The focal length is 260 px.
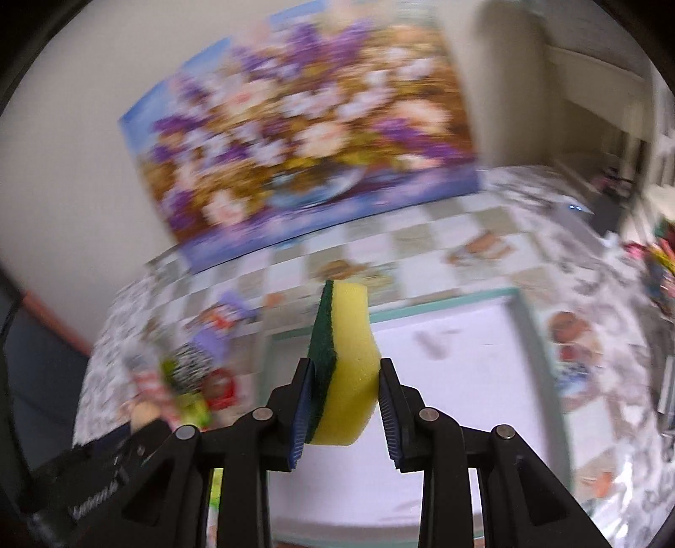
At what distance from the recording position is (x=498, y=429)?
0.062 metres

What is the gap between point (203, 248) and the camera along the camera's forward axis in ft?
1.488

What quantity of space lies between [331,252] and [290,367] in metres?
0.183

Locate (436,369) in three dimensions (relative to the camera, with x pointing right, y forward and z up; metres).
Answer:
(0.094, 0.240, -0.072)

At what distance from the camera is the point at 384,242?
364 mm

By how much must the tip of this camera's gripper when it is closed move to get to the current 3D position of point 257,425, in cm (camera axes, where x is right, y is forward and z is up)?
(-2.6, -6.0, -0.2)

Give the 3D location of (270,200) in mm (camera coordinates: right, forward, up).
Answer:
(-118, 398, 161)

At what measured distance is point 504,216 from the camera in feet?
1.055

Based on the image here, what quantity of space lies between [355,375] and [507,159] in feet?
1.782

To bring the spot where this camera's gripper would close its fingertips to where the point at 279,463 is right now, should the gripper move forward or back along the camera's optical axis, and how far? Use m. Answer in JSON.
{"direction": "back", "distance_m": 0.067}

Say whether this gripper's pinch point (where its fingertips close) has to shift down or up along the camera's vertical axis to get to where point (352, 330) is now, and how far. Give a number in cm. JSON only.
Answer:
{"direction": "up", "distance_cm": 2.0}

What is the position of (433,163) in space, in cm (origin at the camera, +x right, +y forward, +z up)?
(14.3, 35.0, 21.0)

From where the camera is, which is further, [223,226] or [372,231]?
[223,226]

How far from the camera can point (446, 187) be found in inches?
14.59

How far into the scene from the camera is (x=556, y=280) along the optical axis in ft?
0.796

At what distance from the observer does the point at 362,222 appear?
407 millimetres

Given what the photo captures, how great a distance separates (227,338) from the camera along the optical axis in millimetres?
333

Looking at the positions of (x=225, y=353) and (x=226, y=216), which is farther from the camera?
(x=226, y=216)

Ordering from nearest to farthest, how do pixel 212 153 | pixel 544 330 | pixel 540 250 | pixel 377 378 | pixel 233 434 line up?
1. pixel 233 434
2. pixel 377 378
3. pixel 544 330
4. pixel 540 250
5. pixel 212 153

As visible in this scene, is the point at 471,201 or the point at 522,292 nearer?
the point at 522,292

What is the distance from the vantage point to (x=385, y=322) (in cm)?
27.6

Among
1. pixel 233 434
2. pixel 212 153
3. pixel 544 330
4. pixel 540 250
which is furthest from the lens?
pixel 212 153

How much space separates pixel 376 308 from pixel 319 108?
300 millimetres

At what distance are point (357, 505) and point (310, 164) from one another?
1.449 ft

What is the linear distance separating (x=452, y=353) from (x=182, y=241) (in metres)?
0.506

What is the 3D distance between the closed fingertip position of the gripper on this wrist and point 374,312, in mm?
179

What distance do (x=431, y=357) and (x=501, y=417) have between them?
0.096m
